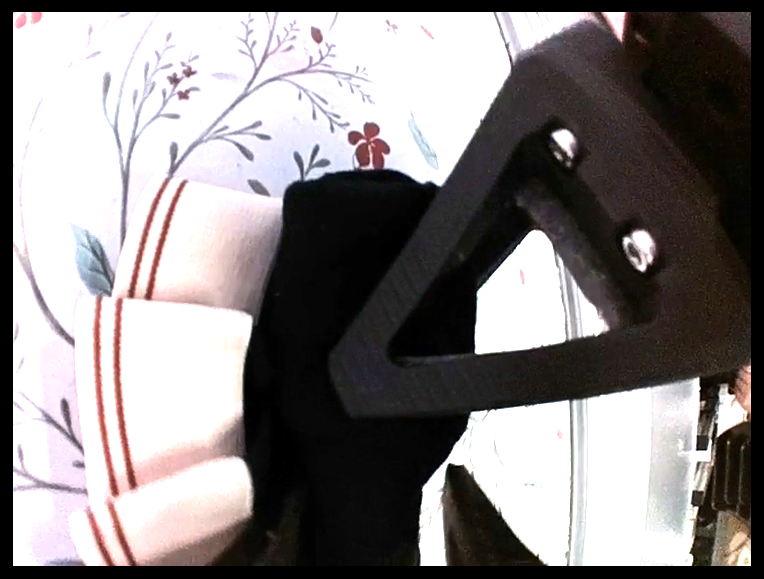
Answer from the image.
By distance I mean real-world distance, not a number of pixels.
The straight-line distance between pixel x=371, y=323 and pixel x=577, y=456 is 22.0 centimetres.
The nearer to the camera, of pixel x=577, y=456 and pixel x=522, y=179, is pixel x=522, y=179.
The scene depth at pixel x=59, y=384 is 6.6 centimetres.
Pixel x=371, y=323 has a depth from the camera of 7.6 centimetres.
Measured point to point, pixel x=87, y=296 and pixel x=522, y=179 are 9.6 centimetres apart.
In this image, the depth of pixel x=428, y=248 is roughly 7.2 centimetres.
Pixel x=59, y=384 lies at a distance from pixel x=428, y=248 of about 8.5 centimetres.
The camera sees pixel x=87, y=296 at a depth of 7.3 centimetres.
